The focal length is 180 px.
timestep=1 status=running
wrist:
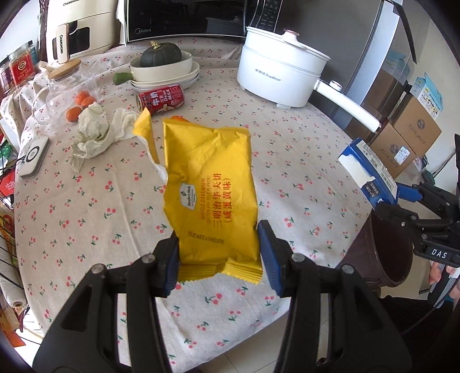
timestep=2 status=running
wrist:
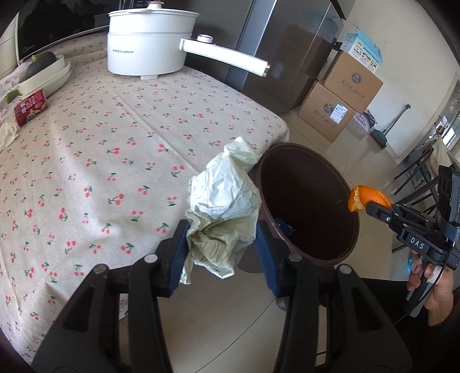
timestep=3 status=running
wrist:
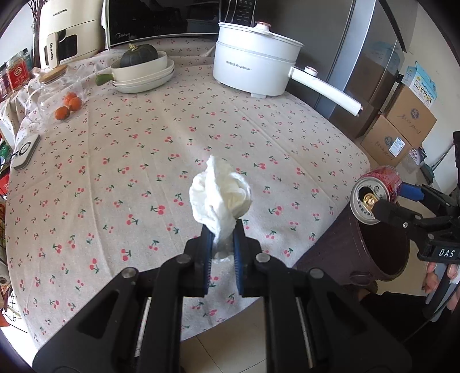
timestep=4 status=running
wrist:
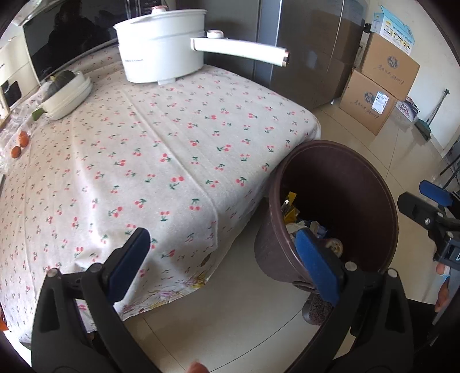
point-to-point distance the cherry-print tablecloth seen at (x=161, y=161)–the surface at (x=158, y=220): 8 cm
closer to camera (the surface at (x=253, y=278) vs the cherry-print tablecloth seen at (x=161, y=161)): The cherry-print tablecloth seen at (x=161, y=161)
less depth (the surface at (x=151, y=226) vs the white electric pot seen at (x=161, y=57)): The surface at (x=151, y=226)
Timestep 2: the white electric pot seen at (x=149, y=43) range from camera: 27 cm
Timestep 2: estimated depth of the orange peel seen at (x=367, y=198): 18 cm
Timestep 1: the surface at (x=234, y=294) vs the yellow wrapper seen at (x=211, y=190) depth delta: 3 cm
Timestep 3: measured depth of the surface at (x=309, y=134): 34 cm
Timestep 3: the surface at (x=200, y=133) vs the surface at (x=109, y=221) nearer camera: The surface at (x=109, y=221)
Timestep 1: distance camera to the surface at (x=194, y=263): 9 cm
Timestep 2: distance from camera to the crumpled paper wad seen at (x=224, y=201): 10 cm
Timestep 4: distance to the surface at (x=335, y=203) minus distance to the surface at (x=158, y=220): 19 cm
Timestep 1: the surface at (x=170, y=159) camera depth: 12 cm
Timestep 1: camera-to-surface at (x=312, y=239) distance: 20 cm
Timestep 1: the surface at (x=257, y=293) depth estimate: 16 cm
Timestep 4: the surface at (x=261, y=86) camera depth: 34 cm
